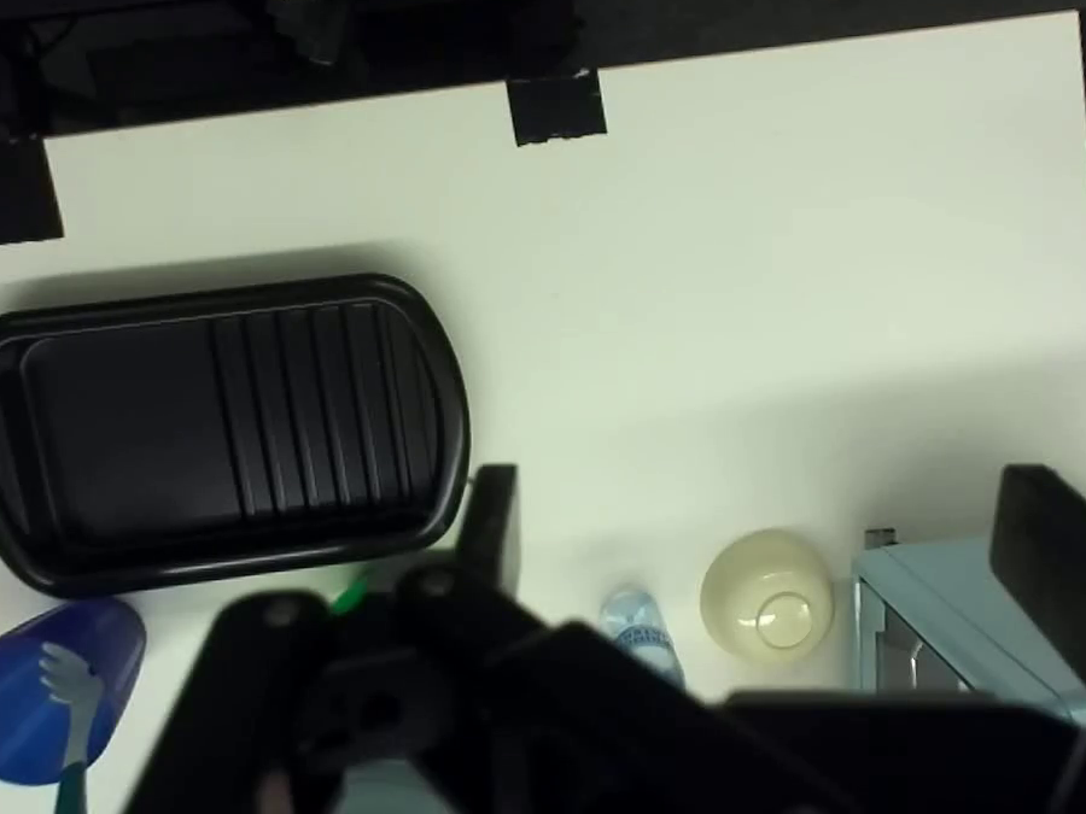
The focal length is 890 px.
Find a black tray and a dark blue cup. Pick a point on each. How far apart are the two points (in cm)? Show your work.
Black tray: at (211, 428), depth: about 48.6 cm
Dark blue cup: at (6, 710), depth: about 45.7 cm
Difference across the image: about 17.2 cm
Depth difference = 48.6 - 45.7 = 2.9 cm
Total distance = sqrt(difference across the image^2 + depth difference^2) = sqrt(17.2^2 + 2.9^2) = 17.4 cm
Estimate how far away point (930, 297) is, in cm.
51.6
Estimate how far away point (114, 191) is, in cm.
46.5
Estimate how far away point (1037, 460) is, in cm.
54.1
